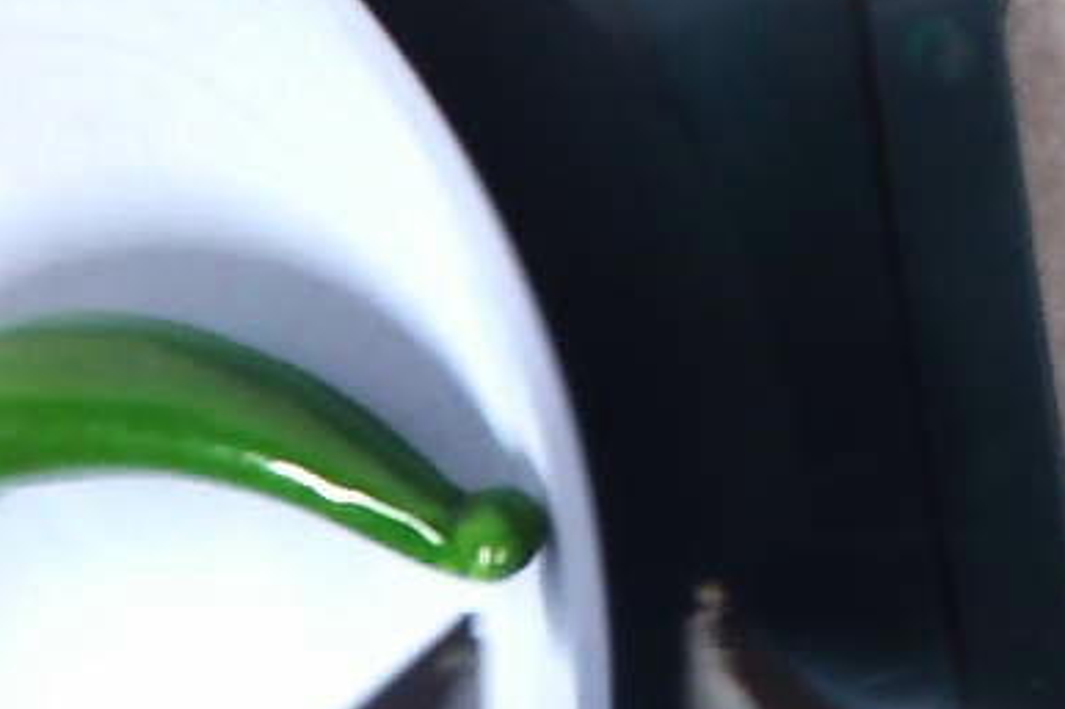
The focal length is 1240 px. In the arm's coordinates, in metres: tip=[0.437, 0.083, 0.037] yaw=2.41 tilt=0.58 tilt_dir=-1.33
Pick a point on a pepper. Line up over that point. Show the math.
Pepper: at (48, 440)
Where the gripper would land: (589, 644)
Gap right in the image ≈ -0.060 m
Gap up in the image ≈ 0.020 m
Image right, in the arm's axes = (cos(yaw), sin(yaw)) = (cos(2.41), sin(2.41)) = (-0.744, 0.668)
Image up, in the arm's axes = (-sin(yaw), cos(yaw)) = (-0.668, -0.744)
Move = gap right * image right + gap up * image up = -0.060 * (-0.744, 0.668) + 0.020 * (-0.668, -0.744) = (0.031, -0.055) m
Target = tip + move = (0.437, 0.083) + (0.031, -0.055) = (0.468, 0.028) m
Distance to move = sqrt(0.031^2 + (-0.055)^2) = 0.063 m
Already lined up (within 0.02 m)? 0.063 >= 0.02, so no
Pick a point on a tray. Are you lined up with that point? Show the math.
Tray: at (845, 161)
Where the gripper would land: (589, 644)
Gap right in the image ≈ 0.023 m
Gap up in the image ≈ 0.052 m
Image right, in the arm's axes = (cos(yaw), sin(yaw)) = (cos(2.41), sin(2.41)) = (-0.744, 0.668)
Image up, in the arm's axes = (-sin(yaw), cos(yaw)) = (-0.668, -0.744)
Move = gap right * image right + gap up * image up = 0.023 * (-0.744, 0.668) + 0.052 * (-0.668, -0.744) = (-0.052, -0.023) m
Target = tip + move = (0.437, 0.083) + (-0.052, -0.023) = (0.385, 0.060) m
Distance to move = sqrt((-0.052)^2 + (-0.023)^2) = 0.057 m
Lined up (within 0.02 m)? 0.057 >= 0.02, so no
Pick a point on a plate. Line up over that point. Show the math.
Plate: at (20, 23)
Where the gripper would land: (589, 644)
Gap right in the image ≈ -0.078 m
Gap up in the image ≈ 0.071 m
Image right, in the arm's axes = (cos(yaw), sin(yaw)) = (cos(2.41), sin(2.41)) = (-0.744, 0.668)
Image up, in the arm's axes = (-sin(yaw), cos(yaw)) = (-0.668, -0.744)
Move = gap right * image right + gap up * image up = -0.078 * (-0.744, 0.668) + 0.071 * (-0.668, -0.744) = (0.011, -0.105) m
Target = tip + move = (0.437, 0.083) + (0.011, -0.105) = (0.448, -0.022) m
Distance to move = sqrt(0.011^2 + (-0.105)^2) = 0.106 m
Already lined up (within 0.02 m)? 0.106 >= 0.02, so no
